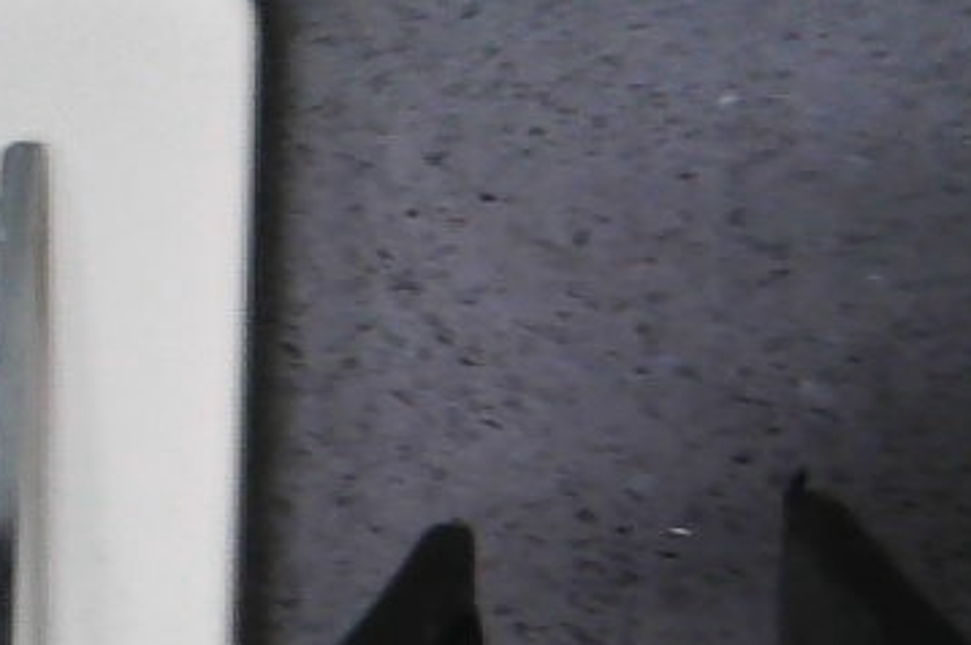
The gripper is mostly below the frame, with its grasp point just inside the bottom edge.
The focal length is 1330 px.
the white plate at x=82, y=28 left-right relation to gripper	Left
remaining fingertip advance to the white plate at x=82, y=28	19 centimeters
